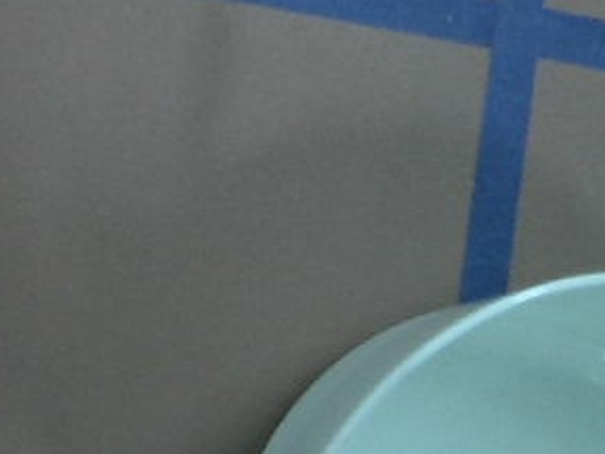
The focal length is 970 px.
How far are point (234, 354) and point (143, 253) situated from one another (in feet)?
0.081

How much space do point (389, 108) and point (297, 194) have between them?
24mm

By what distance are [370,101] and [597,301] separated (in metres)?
0.052

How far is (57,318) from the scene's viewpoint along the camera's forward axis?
166 mm

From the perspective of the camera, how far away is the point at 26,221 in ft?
0.535

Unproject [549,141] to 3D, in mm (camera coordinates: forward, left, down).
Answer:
(193, -47, -16)

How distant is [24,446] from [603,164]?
0.397 ft

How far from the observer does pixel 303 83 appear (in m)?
0.177

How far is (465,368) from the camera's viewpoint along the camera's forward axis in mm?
190

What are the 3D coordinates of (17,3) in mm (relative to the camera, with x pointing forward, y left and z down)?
(161, 48, -38)

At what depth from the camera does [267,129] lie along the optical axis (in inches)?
6.92

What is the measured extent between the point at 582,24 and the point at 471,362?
0.224 feet

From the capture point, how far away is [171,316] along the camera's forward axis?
172 millimetres

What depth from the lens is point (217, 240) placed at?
0.174 metres

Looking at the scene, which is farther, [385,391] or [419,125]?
[419,125]

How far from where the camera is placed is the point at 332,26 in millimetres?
179

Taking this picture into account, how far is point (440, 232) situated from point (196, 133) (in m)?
0.050

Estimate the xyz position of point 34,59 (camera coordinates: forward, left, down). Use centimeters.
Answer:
(16.2, 4.6, -2.9)

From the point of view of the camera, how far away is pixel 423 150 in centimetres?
18.6
